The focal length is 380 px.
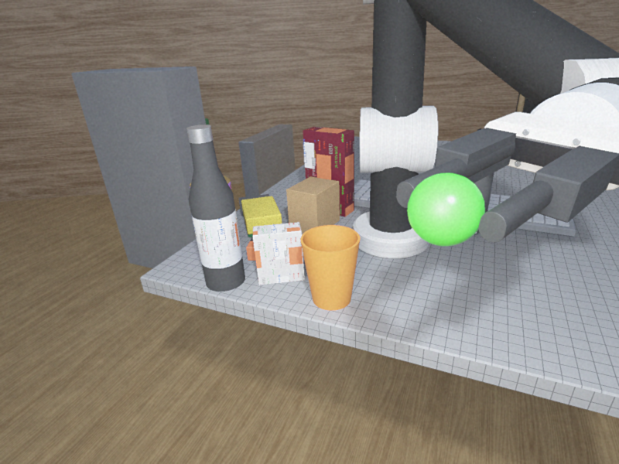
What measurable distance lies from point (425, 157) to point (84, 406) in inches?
55.53

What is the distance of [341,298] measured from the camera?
0.50 metres

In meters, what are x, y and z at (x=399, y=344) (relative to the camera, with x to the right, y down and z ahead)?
(0.107, 0.133, 0.453)

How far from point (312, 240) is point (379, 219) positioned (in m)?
0.15

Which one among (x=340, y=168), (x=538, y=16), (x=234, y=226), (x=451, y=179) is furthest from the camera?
(x=340, y=168)

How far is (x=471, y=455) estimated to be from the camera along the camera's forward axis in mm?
1103

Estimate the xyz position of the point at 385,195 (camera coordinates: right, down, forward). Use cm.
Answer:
(11.9, -5.7, 59.8)

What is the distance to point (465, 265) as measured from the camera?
59.0 cm

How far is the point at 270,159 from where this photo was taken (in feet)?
7.04

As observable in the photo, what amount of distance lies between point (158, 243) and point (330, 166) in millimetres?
1529

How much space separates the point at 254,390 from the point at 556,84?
1276 millimetres

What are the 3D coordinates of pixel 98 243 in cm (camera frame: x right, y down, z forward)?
(-134.1, 7.6, 243.4)

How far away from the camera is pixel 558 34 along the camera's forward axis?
1.247 feet

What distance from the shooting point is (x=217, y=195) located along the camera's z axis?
501 mm

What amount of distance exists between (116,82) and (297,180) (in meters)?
1.17

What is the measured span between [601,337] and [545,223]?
0.28 metres

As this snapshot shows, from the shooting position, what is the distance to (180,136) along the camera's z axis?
66.40 inches

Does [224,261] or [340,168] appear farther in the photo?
[340,168]

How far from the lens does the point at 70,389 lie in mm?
1393

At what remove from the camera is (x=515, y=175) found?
94.3cm

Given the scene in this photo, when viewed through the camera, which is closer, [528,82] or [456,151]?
[456,151]

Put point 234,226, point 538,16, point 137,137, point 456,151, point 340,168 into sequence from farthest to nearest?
point 137,137 > point 340,168 > point 234,226 > point 538,16 > point 456,151

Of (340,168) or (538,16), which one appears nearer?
(538,16)
